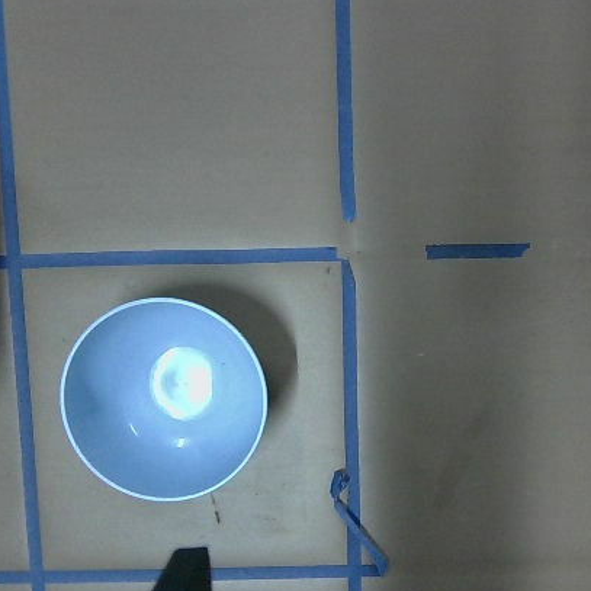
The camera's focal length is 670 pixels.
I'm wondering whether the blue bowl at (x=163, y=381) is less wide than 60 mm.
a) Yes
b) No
b) No
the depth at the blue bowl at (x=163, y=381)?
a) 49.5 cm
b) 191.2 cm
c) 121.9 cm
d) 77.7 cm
a) 49.5 cm
